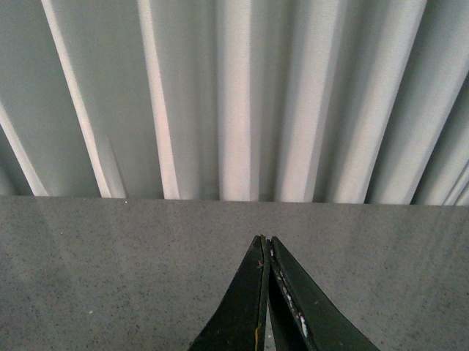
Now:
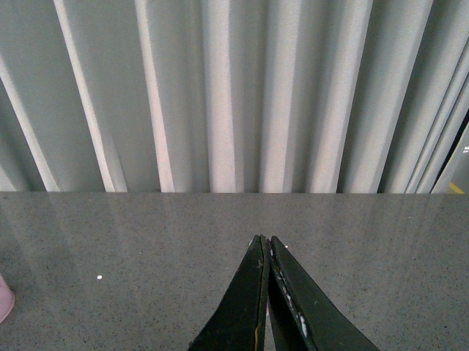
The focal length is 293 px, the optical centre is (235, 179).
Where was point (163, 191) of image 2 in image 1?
[166, 197]
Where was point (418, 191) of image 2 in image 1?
[458, 204]
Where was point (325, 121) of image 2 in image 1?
[358, 122]
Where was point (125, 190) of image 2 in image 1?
[123, 196]
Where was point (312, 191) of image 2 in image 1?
[337, 201]
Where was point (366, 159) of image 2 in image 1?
[402, 167]
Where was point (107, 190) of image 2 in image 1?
[102, 195]
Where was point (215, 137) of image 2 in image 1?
[227, 139]
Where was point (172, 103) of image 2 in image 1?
[178, 98]
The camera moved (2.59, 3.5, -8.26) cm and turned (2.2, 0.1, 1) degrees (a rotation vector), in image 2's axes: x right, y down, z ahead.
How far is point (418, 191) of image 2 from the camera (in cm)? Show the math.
In image 1: (458, 204)
Lens distortion: small
Corrected for the turn = (458, 204) rotated by (-2.2, -0.1, -1) degrees = (459, 211)
Parallax in x = 459 - 418 = 41 px
Pixels from centre = 459 - 235 = 224 px
Depth = (focal length * move right - pixels from centre * move ahead) / parallax = (293 * 2.59 - 224 * (-8.26)) / 41 = (758.87 - (-1850.24)) / 41 = 2609.11 / 41 = 63.6 cm
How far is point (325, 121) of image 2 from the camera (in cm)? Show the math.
In image 1: (358, 122)
Lens distortion: small
Corrected for the turn = (358, 122) rotated by (-2.2, -0.1, -1) degrees = (356, 132)
Parallax in x = 356 - 325 = 31 px
Pixels from centre = 356 - 235 = 121 px
Depth = (focal length * move right - pixels from centre * move ahead) / parallax = (293 * 2.59 - 121 * (-8.26)) / 31 = (758.87 - (-999.46)) / 31 = 1758.33 / 31 = 56.7 cm
